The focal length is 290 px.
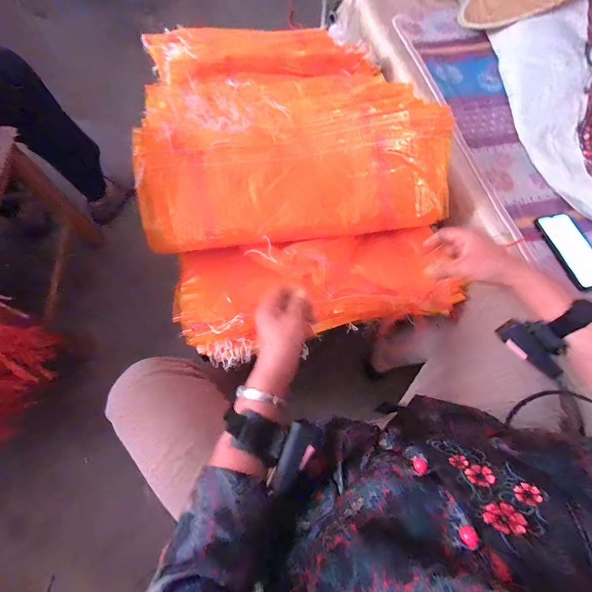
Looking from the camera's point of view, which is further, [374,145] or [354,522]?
[374,145]

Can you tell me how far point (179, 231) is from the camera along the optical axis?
47.6cm

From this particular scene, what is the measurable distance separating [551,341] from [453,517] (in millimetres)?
255

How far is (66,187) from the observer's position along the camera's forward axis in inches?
32.22

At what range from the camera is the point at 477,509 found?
0.587 ft

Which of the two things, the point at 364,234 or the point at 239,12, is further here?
the point at 239,12

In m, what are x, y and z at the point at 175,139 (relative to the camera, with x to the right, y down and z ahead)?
(-0.175, -0.229, 0.425)

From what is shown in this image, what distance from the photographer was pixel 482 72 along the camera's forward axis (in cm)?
72.8

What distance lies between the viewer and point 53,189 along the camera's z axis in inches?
30.59

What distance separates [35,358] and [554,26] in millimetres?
1354

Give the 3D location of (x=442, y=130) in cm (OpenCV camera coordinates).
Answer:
(24.8, -28.0, 49.3)

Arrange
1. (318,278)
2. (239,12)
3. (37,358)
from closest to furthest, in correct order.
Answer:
1. (318,278)
2. (37,358)
3. (239,12)

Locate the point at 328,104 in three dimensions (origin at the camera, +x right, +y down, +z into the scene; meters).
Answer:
(0.057, -0.332, 0.505)

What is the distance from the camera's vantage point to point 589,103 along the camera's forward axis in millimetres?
610

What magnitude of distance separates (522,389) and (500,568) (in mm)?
355

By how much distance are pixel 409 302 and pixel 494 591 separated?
0.374 meters

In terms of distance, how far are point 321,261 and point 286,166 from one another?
0.180m

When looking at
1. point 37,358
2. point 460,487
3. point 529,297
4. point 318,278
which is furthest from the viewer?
point 37,358

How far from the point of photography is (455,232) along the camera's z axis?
0.404m

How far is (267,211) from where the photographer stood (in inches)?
19.63

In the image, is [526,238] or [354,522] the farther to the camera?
[526,238]

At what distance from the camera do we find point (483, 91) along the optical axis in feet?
2.332

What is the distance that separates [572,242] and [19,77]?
1246mm
